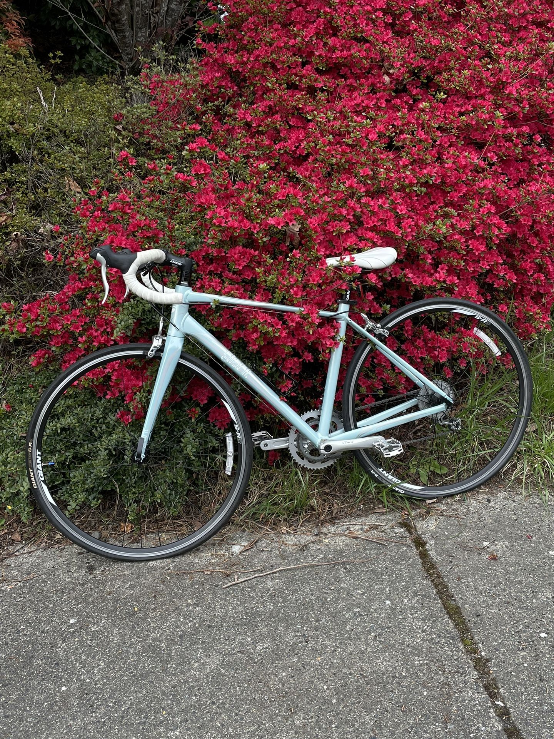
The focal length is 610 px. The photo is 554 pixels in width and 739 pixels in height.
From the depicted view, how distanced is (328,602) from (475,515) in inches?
35.1

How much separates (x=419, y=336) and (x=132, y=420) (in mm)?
1485

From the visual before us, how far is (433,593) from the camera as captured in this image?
236cm

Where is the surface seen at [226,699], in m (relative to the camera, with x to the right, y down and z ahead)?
(-0.16, 1.07, 1.97)

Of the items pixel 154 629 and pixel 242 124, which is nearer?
pixel 154 629

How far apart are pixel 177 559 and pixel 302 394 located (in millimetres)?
1018

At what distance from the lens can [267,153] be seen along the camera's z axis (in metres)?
3.36

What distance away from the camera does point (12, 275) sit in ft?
11.5

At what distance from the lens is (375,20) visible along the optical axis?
12.2 ft

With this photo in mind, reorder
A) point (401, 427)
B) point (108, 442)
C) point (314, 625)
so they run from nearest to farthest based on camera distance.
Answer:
1. point (314, 625)
2. point (108, 442)
3. point (401, 427)

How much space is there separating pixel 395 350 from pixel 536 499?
3.22ft

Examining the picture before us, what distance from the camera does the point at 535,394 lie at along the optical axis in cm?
327

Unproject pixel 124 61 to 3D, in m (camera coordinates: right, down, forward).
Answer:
(-1.19, -2.40, 4.72)

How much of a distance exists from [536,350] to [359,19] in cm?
224

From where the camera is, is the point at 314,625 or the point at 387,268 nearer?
the point at 314,625

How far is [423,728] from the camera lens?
1.85m

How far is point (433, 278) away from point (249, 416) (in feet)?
3.71

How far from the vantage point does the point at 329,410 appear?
2.77 metres

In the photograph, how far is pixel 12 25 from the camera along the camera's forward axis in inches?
174

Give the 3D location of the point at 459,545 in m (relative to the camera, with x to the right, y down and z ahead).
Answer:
(0.79, 0.76, 2.62)

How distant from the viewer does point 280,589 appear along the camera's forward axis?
2436mm

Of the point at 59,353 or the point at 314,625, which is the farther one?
the point at 59,353

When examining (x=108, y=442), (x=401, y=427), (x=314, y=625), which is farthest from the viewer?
(x=401, y=427)
